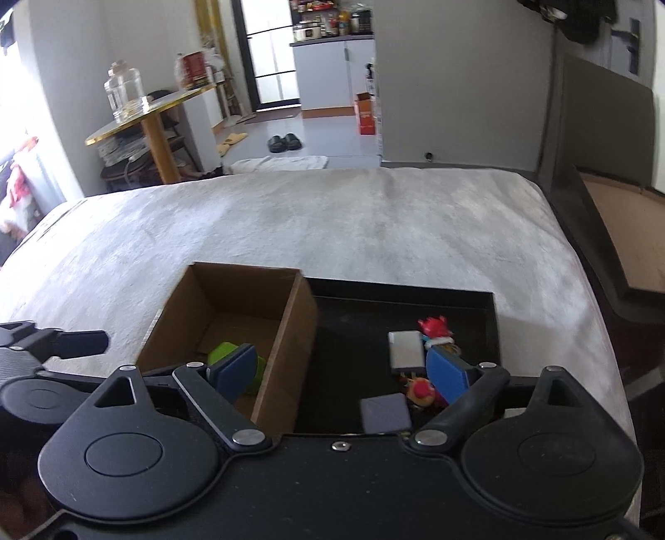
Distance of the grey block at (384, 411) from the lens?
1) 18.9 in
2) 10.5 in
2
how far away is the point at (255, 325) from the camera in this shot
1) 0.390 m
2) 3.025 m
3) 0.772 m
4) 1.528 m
1
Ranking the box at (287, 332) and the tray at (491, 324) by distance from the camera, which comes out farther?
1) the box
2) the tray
2
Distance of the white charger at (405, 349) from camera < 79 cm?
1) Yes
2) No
1
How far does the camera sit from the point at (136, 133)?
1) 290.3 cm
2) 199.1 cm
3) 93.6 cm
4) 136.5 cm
4
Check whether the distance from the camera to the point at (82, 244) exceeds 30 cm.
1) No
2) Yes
2
